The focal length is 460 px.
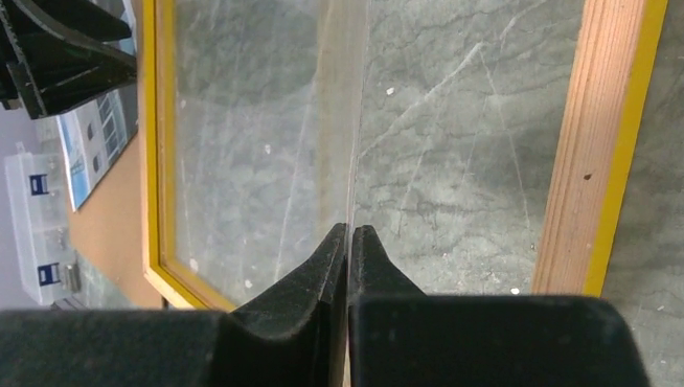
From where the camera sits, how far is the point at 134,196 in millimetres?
430

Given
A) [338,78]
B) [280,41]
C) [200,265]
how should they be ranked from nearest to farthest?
1. [338,78]
2. [280,41]
3. [200,265]

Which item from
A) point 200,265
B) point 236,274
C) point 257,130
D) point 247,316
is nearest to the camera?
point 247,316

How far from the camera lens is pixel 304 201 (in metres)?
0.250

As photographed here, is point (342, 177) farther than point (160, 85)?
No

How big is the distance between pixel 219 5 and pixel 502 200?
222 mm

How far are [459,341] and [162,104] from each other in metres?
0.367

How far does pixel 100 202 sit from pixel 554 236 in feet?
1.612

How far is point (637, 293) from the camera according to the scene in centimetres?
13.4

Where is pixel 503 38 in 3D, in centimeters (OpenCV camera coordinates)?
(5.7, -5.5, 15.5)

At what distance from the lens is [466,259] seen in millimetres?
178

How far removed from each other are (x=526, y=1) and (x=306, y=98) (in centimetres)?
12.2

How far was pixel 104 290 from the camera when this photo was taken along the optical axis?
1.837 ft

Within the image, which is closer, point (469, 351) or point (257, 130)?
point (469, 351)

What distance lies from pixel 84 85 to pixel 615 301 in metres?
0.354

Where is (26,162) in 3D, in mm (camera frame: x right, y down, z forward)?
(-404, -40, 605)

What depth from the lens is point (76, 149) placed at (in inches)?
21.52

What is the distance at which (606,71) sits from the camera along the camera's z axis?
0.408 ft

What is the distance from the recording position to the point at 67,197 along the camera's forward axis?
2.013ft

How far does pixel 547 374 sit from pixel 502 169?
0.461 ft

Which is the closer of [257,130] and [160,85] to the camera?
[257,130]

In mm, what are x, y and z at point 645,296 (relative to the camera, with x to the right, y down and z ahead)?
(93, 31, 133)

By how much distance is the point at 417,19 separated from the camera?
0.589ft
